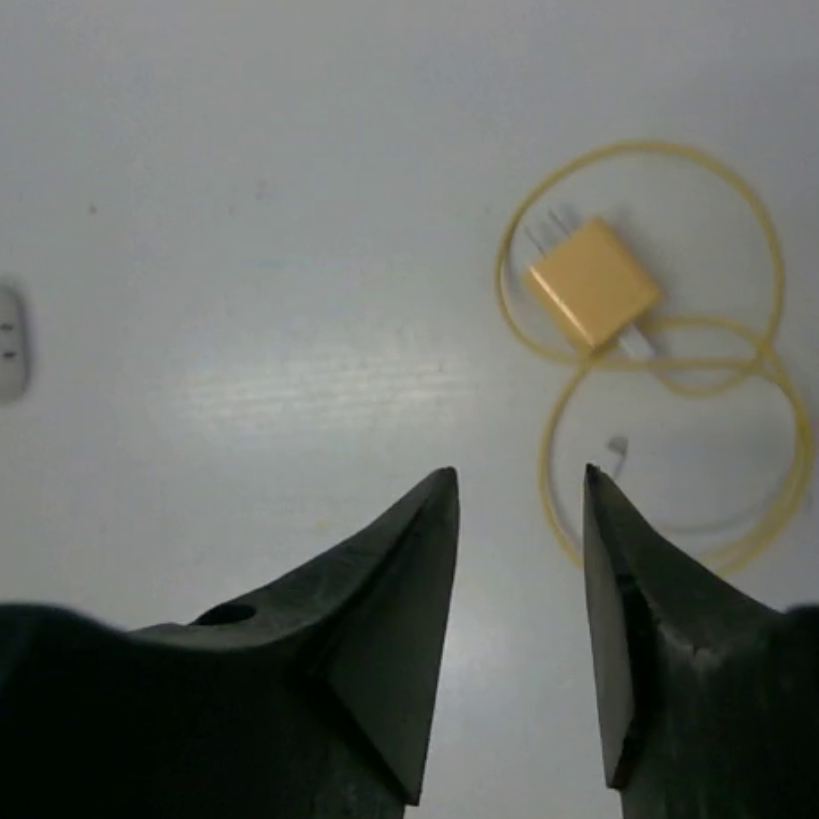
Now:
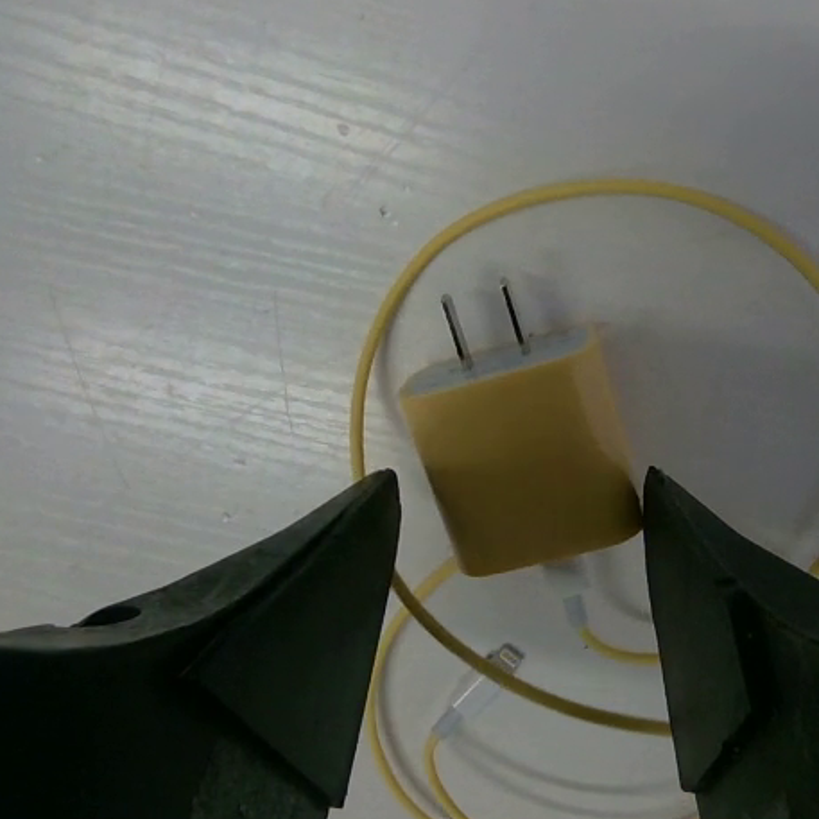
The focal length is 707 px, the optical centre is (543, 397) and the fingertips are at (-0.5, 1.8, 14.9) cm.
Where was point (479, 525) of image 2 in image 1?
[583, 316]
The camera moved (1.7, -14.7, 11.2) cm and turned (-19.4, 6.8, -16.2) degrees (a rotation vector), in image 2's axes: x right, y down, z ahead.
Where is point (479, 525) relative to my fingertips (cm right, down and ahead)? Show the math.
In image 1: (583, 316)
Lens distortion: small
Without the rotation = (583, 316) rotated by (19.4, -6.8, 16.2) degrees = (558, 61)
Disparity in y = 61 - 525 = -464 px
Pixels from centre = 61 - 397 = -336 px
Depth = (focal length * move down - pixels from centre * move ahead) / disparity = (707 * (-14.7) - (-336) * 11.2) / (-464) = (-10392.9 - (-3763.2)) / (-464) = -6629.7 / (-464) = 14.3 cm
Right of the camera = (x - centre x) * depth / focal length = (479 - 543) * 14.3 / 707 = -1.3 cm
Down from the camera = (y - centre y) * depth / focal length = (525 - 397) * 14.3 / 707 = 2.6 cm
Offset = (right, down, depth) - fingertips = (-1.3, 2.6, 14.3) - (-0.5, 1.8, 14.9) = (-0.8, 0.8, -0.6) cm
Would the fingertips close on that exact spot? yes
